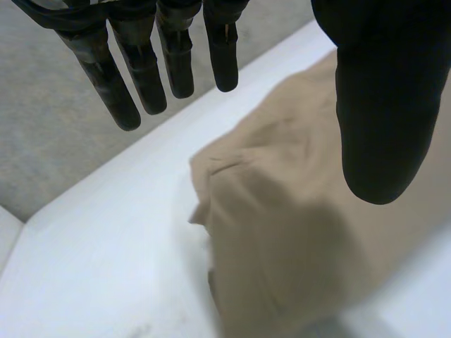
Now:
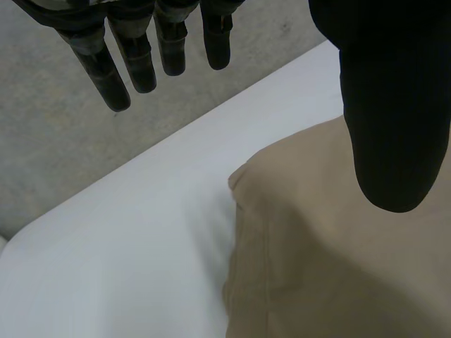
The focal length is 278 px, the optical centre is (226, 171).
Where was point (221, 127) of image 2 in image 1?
[202, 110]
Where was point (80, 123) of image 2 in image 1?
[85, 116]
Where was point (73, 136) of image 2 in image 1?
[80, 128]
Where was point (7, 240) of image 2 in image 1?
[24, 222]
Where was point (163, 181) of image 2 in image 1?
[159, 151]
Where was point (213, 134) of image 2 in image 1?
[196, 115]
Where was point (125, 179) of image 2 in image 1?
[126, 159]
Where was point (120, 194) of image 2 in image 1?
[124, 168]
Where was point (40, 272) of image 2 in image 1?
[64, 227]
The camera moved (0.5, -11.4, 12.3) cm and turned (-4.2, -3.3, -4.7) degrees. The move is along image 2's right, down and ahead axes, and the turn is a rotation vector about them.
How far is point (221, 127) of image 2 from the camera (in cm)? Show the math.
Same point in image 1: (202, 110)
Lens distortion: small
With the camera's turn undone = (202, 110) rotated by (4.2, 3.3, 4.7) degrees = (224, 87)
Shift in y = 87 - 127 = -40 px
Pixels from centre = 87 - 171 = -84 px
Depth = (focal length × move down - pixels from centre × move ahead) / shift = (278 × (-11.4) - (-84) × 12.3) / (-40) = (-3169.2 - (-1033.2)) / (-40) = -2136 / (-40) = 53.4 cm
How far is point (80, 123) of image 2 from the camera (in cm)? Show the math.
Same point in image 1: (85, 116)
Lens distortion: small
With the camera's turn undone = (85, 116) rotated by (4.2, 3.3, 4.7) degrees = (108, 86)
Shift in y = 86 - 123 = -37 px
Pixels from centre = 86 - 171 = -85 px
Depth = (focal length × move down - pixels from centre × move ahead) / shift = (278 × (-11.4) - (-85) × 12.3) / (-37) = (-3169.2 - (-1045.5)) / (-37) = -2123.7 / (-37) = 57.4 cm
